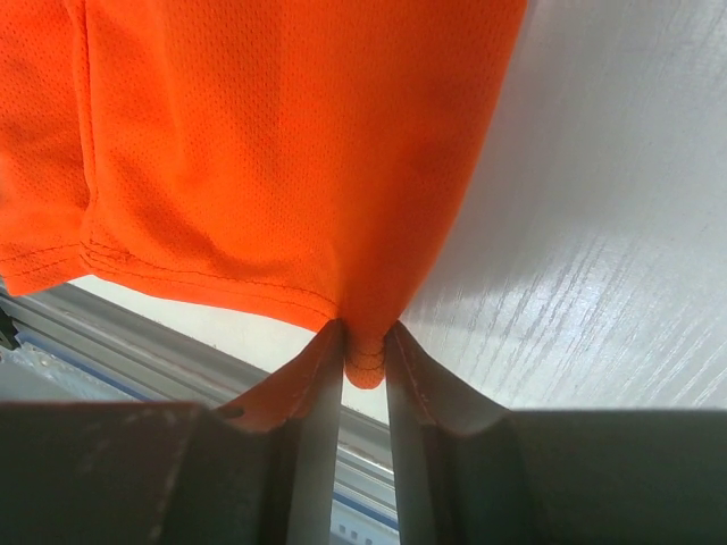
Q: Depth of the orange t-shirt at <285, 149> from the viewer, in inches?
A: roughly 4.7 in
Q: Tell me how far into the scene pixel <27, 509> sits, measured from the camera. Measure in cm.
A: roughly 3.0 cm
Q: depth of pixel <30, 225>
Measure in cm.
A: roughly 15.8 cm
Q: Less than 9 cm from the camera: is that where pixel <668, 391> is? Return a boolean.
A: false
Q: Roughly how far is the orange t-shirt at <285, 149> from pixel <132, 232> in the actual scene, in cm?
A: roughly 5.8 cm
